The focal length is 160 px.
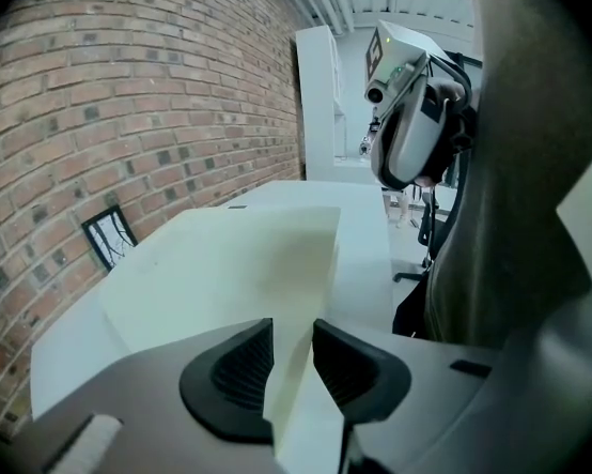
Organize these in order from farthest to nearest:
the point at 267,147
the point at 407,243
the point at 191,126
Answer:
1. the point at 407,243
2. the point at 267,147
3. the point at 191,126

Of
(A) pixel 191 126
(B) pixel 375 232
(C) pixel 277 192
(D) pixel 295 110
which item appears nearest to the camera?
(B) pixel 375 232

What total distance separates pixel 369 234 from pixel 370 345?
33.3 centimetres

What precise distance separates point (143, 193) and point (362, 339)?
22.79 inches

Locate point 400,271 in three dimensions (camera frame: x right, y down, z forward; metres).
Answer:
(0.900, 0.291, 1.253)

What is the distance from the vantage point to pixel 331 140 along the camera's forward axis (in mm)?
1154

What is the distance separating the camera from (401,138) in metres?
0.101

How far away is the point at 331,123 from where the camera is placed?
1.085 meters

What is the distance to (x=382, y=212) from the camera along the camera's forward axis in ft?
1.548

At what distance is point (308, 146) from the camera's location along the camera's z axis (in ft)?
4.068

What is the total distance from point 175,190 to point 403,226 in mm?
2305

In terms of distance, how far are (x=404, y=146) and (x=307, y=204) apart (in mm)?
460

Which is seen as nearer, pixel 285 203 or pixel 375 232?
pixel 375 232

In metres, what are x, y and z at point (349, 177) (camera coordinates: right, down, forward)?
(0.438, -0.486, 1.243)

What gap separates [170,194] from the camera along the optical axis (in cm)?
43.4

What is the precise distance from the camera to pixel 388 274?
0.255 metres

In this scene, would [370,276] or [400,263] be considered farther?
[400,263]

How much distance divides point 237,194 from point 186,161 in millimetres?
296

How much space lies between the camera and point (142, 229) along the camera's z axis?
365mm

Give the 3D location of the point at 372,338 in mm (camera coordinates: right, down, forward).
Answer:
(42, 55, 75)

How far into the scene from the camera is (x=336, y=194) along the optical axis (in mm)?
648

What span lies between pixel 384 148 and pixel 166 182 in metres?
0.573

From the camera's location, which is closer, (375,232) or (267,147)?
(375,232)
